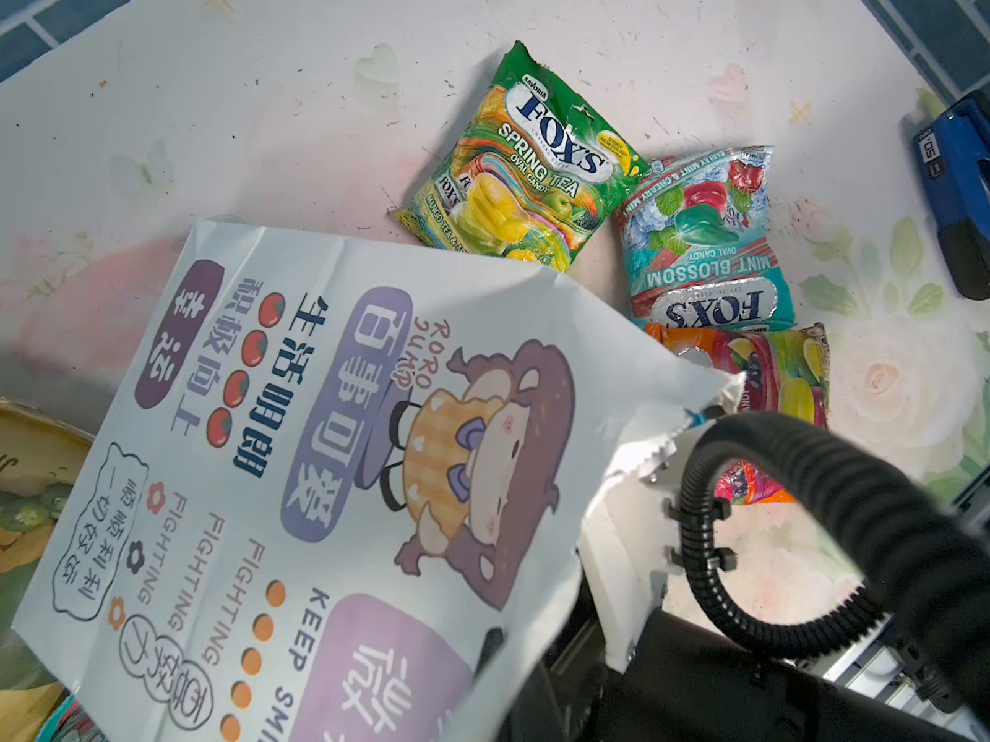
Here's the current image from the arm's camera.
Is the chips bag @ 701,261 to the right of the green packet or to the left of it, in the image? right
From this view, does the chips bag @ 701,261 appear wider than 4.9 cm? (Y/N) Y
